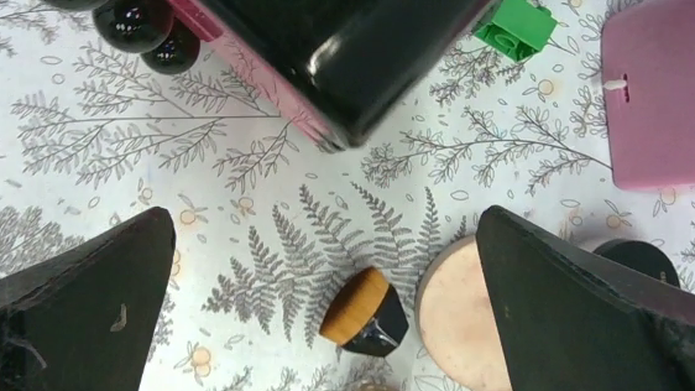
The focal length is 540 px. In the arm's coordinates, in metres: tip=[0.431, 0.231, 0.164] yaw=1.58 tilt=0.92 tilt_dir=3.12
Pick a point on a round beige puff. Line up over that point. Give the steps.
Round beige puff: at (455, 313)
Spot straight below the gripper: (315, 195)
Offset right in the picture ≈ 0.077 m
Offset up in the picture ≈ -0.066 m
Picture right, in the arm's axes = (cos(yaw), sin(yaw)) = (cos(1.58), sin(1.58)) = (-0.009, 1.000)
Picture up, in the arm's axes = (-sin(yaw), cos(yaw)) = (-1.000, -0.009)
Move = offset right * picture right + offset up * picture up = 0.077 * (-0.009, 1.000) + (-0.066) * (-1.000, -0.009) = (0.065, 0.078) m
Target = tip + move = (0.431, 0.231) + (0.065, 0.078) = (0.496, 0.309) m
Distance to move = sqrt(0.065^2 + 0.078^2) = 0.102 m
Lined up before moving (within 0.02 m)? 0.102 >= 0.02, so no
